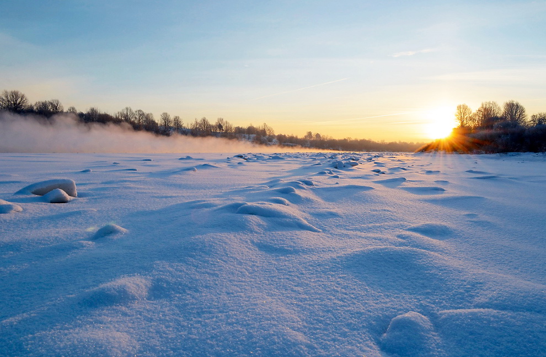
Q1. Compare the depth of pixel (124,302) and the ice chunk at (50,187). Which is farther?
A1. Farther: the ice chunk at (50,187)

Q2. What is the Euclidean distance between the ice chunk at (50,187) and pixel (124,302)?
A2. Just about 318.1 cm.

